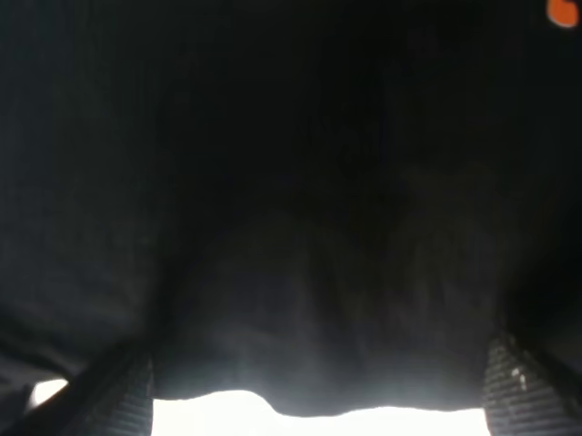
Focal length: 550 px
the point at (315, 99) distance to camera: 11.3 cm
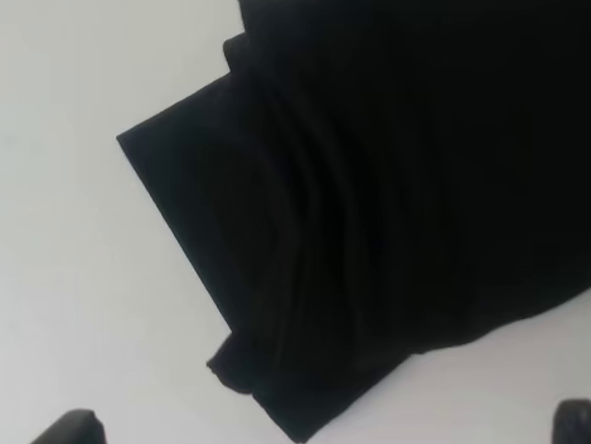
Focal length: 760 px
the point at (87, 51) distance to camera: 30.8 cm
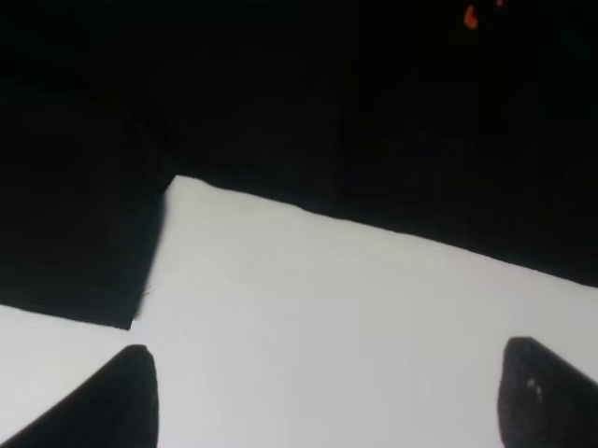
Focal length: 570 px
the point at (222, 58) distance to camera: 24.8 cm
